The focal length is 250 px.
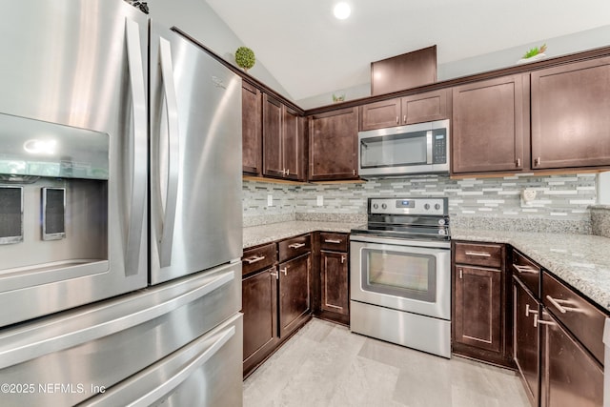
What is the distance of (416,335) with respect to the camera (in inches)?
79.1

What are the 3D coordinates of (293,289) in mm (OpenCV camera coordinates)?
(-104, 746, 2156)

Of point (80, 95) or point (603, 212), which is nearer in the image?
point (80, 95)

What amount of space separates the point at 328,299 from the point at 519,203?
1941 millimetres

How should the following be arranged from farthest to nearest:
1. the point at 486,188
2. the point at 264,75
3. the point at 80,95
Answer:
the point at 264,75 → the point at 486,188 → the point at 80,95

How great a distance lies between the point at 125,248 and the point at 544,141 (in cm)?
272

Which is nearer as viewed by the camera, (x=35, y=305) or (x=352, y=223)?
(x=35, y=305)

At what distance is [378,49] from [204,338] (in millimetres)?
2804

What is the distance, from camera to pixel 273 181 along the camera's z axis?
8.47ft

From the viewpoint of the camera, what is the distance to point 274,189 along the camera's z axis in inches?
113

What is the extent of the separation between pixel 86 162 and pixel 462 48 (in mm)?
2956

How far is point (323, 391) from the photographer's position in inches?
63.6

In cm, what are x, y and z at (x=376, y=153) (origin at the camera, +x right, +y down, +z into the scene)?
(70, -49, 245)

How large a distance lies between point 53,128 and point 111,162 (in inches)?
5.9

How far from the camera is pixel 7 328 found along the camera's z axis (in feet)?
2.01

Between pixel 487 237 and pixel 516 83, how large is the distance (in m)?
1.25

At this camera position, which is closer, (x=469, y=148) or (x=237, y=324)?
(x=237, y=324)

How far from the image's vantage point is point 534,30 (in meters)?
2.07

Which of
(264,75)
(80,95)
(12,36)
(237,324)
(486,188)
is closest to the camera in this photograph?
(12,36)

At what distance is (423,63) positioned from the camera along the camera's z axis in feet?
7.77

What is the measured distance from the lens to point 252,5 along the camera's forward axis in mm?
2217

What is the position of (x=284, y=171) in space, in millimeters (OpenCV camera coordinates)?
(-206, -326, 2498)

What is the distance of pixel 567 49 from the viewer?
2.04 m
